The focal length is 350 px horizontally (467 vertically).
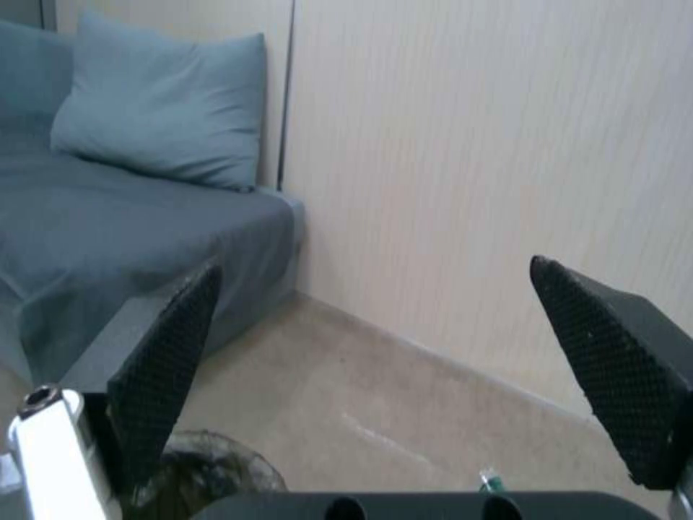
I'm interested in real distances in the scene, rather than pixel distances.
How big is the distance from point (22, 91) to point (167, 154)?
32.41 inches

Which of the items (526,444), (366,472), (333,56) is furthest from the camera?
(333,56)

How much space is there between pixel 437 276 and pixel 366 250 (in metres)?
0.26

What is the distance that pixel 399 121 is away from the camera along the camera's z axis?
112.1 cm

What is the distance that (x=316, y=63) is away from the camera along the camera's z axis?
1203 mm

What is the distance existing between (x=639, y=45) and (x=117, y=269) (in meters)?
1.21

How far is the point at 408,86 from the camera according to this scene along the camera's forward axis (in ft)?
3.56

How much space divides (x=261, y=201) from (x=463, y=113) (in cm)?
66.0

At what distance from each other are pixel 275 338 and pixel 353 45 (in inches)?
29.57

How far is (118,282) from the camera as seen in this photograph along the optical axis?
64.1 centimetres

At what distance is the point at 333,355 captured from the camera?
110.9 cm

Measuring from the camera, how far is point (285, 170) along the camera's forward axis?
1.35m

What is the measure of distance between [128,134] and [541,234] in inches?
51.10

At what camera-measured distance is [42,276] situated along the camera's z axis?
0.58 meters

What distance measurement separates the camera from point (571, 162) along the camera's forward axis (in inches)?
37.10

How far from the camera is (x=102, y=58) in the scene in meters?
1.18

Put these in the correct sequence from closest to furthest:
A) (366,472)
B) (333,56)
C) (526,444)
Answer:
(366,472) < (526,444) < (333,56)

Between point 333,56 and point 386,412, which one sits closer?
point 386,412

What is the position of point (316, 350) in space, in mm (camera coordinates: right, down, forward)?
(-95, 214, 1114)

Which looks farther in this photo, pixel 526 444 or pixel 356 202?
pixel 356 202

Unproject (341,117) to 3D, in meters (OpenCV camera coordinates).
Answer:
(-0.019, -0.367, 1.205)

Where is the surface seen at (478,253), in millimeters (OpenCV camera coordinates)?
(413, -15, 1101)

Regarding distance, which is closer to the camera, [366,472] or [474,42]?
[366,472]
